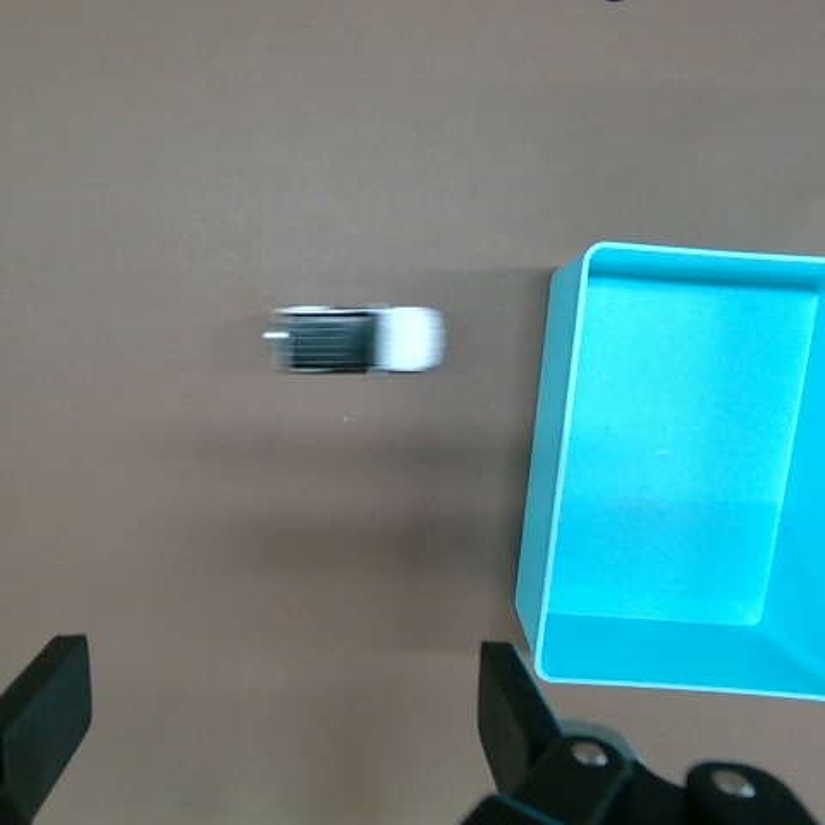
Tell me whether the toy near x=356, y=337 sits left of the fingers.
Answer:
no
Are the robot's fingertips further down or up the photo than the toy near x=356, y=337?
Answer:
down
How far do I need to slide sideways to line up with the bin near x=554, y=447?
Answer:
right by 173 mm
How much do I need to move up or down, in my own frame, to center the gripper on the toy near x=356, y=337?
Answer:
up by 78 mm
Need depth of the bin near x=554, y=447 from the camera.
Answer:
482 mm
